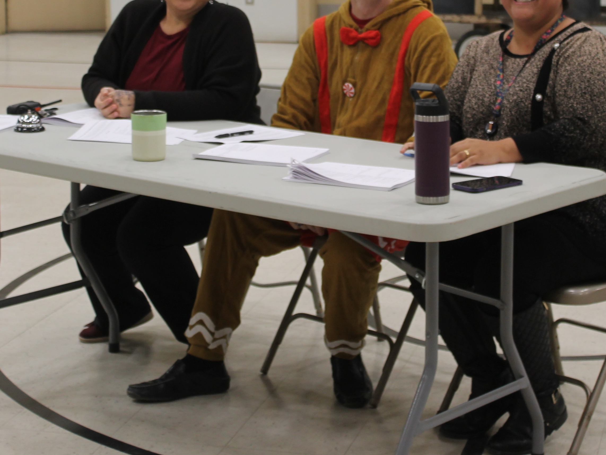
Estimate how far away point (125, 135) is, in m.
2.373
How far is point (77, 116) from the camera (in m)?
2.578
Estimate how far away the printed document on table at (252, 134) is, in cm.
238.7
